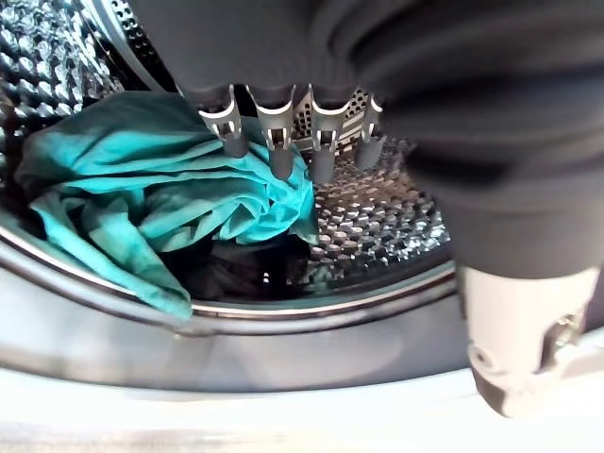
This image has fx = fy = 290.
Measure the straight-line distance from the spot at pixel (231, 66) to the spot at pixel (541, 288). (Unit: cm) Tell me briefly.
8.7 cm
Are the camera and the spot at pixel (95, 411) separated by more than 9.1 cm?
Yep.
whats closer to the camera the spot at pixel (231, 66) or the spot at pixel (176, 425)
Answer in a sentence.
The spot at pixel (231, 66) is the nearer one.
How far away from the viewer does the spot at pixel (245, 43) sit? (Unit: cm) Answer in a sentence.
That's 6.5 cm.
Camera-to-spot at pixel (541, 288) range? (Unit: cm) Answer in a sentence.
I'd say 6.2 cm.
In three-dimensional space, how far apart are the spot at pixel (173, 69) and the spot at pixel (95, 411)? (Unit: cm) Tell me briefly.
About 19.5 cm.
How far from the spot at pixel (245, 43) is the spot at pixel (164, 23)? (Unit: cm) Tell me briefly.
Approximately 1.6 cm.
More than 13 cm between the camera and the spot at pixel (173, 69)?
Nope.
